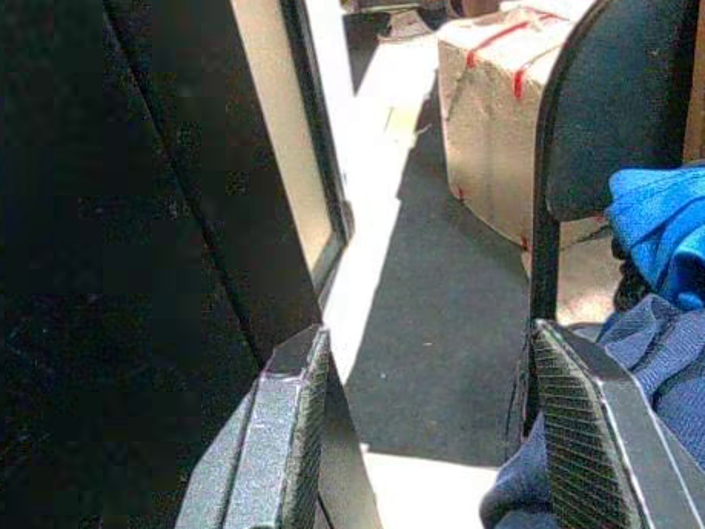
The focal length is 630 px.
From where the camera sits, does pixel column 321, row 85 lie nearer than pixel column 252, row 351?
no
Looking at this photo, what's the depth of pixel column 346, row 240?
121.8 centimeters
Tell me the distance from the camera to pixel column 449, row 386.
99.8 centimeters
Does pixel column 436, row 329 or pixel column 225, row 486 sit farther from the camera?
pixel column 436, row 329
Work out how far pixel column 510, row 266 is from the camera's viewpoint.
117.5 centimeters
